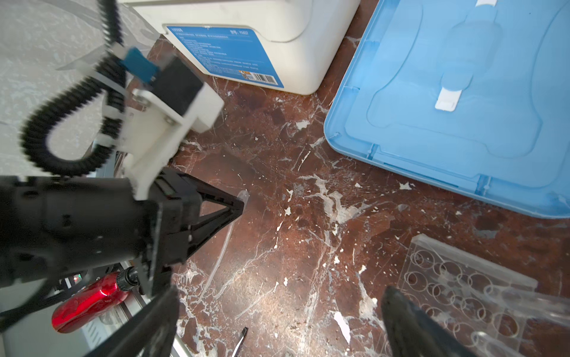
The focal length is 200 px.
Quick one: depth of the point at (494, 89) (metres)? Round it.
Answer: about 0.22 m
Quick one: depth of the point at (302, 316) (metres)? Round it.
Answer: about 0.23 m
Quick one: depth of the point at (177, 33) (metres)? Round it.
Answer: about 0.31 m
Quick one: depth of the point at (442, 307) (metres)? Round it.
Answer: about 0.19 m
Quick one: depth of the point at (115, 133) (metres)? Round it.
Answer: about 0.13 m
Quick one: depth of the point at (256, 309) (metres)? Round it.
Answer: about 0.25 m
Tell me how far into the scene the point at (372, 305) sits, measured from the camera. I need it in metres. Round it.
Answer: about 0.21 m
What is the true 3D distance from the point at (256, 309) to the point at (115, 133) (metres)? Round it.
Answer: about 0.23 m
